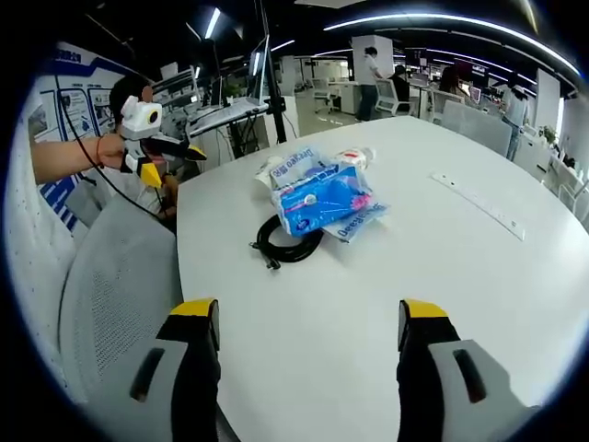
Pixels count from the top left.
<question>Guess how far the surface at (225, 206) is from the lens. No need to be exact. Write numbers in words.</question>
<answer>Forty centimetres.</answer>
<question>The surface at (416, 290) and the surface at (436, 284): distance? No need to be exact. Write numbers in words.</question>
<answer>Three centimetres.</answer>
<question>the depth at the surface at (319, 366)? No need to be exact. Write numbers in words.</question>
<answer>Sixteen centimetres.</answer>
<question>Estimate depth: the surface at (436, 284). No need to be exact. Write numbers in words.</question>
<answer>Twenty-one centimetres.</answer>
<question>Is it more than 50 centimetres from the camera to the surface at (210, 257)?</question>
<answer>No.</answer>
<question>Taking the surface at (416, 290) as the closer one, how much farther is the surface at (439, 202)? No need to be exact. Write numbers in words.</question>
<answer>Twelve centimetres.</answer>
<question>please estimate depth for the surface at (399, 143)
No need to be exact. Write numbers in words.</question>
<answer>Fifty-eight centimetres.</answer>
<question>How far does the surface at (439, 202) sit from the surface at (399, 143)? No need to be exact. Write numbers in words.</question>
<answer>Thirty-three centimetres.</answer>
